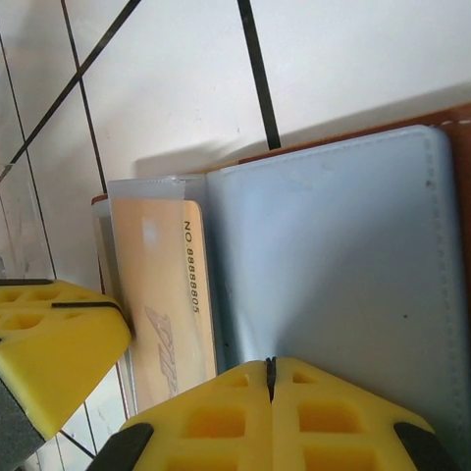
which way in the cam pic up or down so the jaws face the thin tan card Answer: up
Is the thin tan card on the left or right of the gripper as seen in the photo? Answer: left
Approach-axis distance from fingertips to the thin tan card, please. Report lengths in mm. Answer: 29
